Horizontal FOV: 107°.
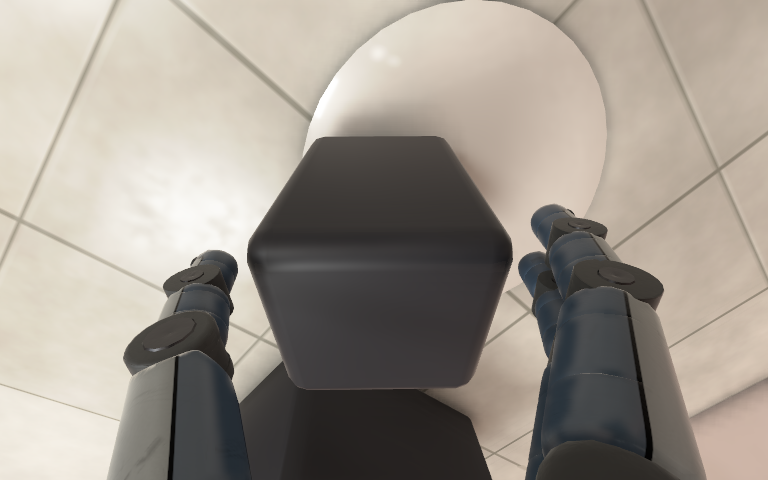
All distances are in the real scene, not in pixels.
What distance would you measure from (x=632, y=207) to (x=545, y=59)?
0.817 feet

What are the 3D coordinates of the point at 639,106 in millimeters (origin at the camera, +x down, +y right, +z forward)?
(-153, 292, 323)

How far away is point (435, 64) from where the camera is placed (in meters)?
0.264

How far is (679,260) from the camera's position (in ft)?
1.429

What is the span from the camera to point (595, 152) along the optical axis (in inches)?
12.81

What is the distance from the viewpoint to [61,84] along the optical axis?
0.264m

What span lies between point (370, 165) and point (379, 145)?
0.149 ft

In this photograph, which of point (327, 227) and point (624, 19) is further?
point (624, 19)

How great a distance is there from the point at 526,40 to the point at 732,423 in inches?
36.21

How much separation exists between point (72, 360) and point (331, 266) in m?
0.543

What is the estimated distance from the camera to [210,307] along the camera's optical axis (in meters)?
0.090

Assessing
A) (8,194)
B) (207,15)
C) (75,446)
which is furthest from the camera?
(75,446)

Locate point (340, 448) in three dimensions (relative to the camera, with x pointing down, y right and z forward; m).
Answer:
(0.239, -0.050, 0.324)

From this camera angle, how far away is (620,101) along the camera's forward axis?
319 millimetres

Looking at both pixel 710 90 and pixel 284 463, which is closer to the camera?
pixel 284 463

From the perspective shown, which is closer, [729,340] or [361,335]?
[361,335]

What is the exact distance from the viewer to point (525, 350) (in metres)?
0.497

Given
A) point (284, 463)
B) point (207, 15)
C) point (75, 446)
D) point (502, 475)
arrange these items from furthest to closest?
point (502, 475) → point (75, 446) → point (284, 463) → point (207, 15)

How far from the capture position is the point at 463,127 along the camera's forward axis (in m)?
0.290

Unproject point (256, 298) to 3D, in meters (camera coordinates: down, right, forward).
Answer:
(0.081, -0.178, 0.394)

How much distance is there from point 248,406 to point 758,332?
3.052ft

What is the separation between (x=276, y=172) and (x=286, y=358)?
21.9 centimetres

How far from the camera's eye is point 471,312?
14.5cm
